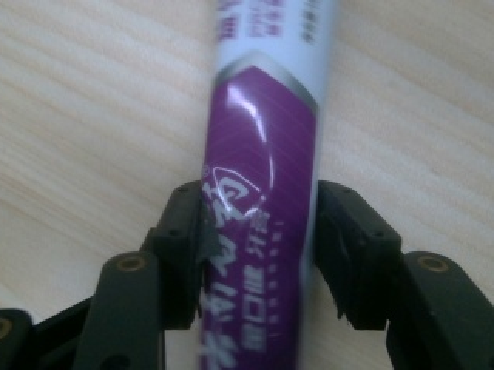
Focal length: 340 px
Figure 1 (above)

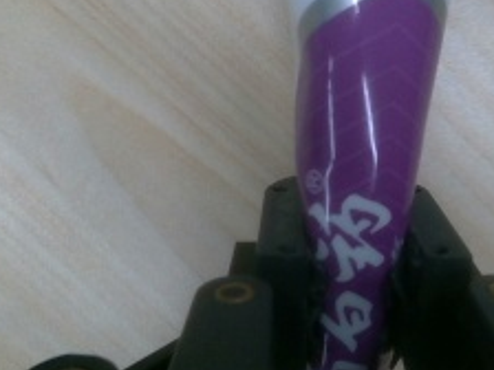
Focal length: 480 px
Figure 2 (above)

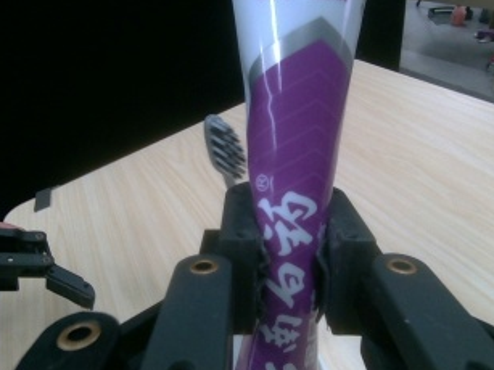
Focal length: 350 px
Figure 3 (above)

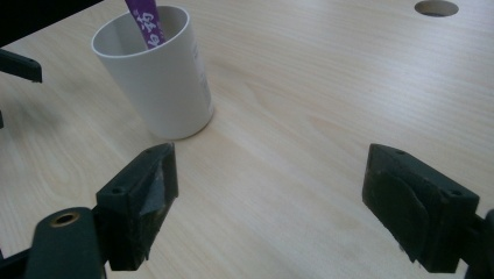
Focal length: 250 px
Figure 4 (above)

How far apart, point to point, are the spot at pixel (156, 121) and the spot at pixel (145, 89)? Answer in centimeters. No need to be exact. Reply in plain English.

The spot at pixel (156, 121) and the spot at pixel (145, 89) are 4 cm apart.

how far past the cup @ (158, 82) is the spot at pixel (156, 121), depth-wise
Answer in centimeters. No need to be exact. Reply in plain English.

Along the optical axis, the spot at pixel (156, 121) is offset behind the cup @ (158, 82) by 3 cm.

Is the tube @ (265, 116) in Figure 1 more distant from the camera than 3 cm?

Yes

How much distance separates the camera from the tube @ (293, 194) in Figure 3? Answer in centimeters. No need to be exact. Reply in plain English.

From where the picture was taken, the tube @ (293, 194) in Figure 3 is about 7 cm away.

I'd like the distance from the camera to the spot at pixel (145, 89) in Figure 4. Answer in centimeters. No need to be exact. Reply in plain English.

The spot at pixel (145, 89) in Figure 4 appears at a camera distance of 19 cm.

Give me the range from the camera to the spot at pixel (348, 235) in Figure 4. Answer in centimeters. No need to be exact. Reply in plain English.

The camera is separated from the spot at pixel (348, 235) in Figure 4 by 17 cm.

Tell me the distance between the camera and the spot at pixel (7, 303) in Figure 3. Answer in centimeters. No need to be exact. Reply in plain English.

The camera is separated from the spot at pixel (7, 303) in Figure 3 by 35 cm.

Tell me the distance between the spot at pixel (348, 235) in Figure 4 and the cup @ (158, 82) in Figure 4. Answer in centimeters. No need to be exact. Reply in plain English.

The segment joining the spot at pixel (348, 235) in Figure 4 and the cup @ (158, 82) in Figure 4 has a length of 17 cm.

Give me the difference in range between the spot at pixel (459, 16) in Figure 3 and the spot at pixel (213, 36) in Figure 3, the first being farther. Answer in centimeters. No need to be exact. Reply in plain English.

Seen from the camera, the spot at pixel (459, 16) in Figure 3 lies further off than the spot at pixel (213, 36) in Figure 3 by about 152 cm.

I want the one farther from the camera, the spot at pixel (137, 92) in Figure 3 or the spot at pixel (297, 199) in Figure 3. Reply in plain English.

From the camera's viewpoint, the farther of the spot at pixel (137, 92) in Figure 3 and the spot at pixel (297, 199) in Figure 3 is the spot at pixel (137, 92) in Figure 3.

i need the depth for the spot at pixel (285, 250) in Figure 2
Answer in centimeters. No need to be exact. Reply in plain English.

The spot at pixel (285, 250) in Figure 2 sits 7 cm from the camera.

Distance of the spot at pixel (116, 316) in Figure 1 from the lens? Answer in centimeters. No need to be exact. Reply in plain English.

The photo places the spot at pixel (116, 316) in Figure 1 at a depth of 5 cm.

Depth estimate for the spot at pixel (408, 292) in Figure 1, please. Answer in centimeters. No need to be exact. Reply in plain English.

In camera coordinates, the spot at pixel (408, 292) in Figure 1 has a depth of 7 cm.

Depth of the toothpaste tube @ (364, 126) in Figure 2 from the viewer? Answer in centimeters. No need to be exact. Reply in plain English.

The distance between the lens and the toothpaste tube @ (364, 126) in Figure 2 is 7 cm.

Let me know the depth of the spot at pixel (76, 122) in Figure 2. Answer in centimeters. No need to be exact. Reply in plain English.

The spot at pixel (76, 122) in Figure 2 has a depth from the camera of 12 cm.

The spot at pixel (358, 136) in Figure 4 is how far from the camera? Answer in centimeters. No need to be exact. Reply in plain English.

The spot at pixel (358, 136) in Figure 4 is at a depth of 22 cm.

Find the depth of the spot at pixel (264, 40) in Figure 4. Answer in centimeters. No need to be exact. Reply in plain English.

The z-distance from the camera to the spot at pixel (264, 40) in Figure 4 is 34 cm.

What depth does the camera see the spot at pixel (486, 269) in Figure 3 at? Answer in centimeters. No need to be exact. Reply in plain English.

The z-distance from the camera to the spot at pixel (486, 269) in Figure 3 is 27 cm.

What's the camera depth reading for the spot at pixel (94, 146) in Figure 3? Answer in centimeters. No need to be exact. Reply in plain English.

The camera sees the spot at pixel (94, 146) in Figure 3 at a depth of 70 cm.

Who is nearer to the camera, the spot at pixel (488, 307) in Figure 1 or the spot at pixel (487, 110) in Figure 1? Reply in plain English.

Between the spot at pixel (488, 307) in Figure 1 and the spot at pixel (487, 110) in Figure 1, the one that comes first in depth is the spot at pixel (488, 307) in Figure 1.

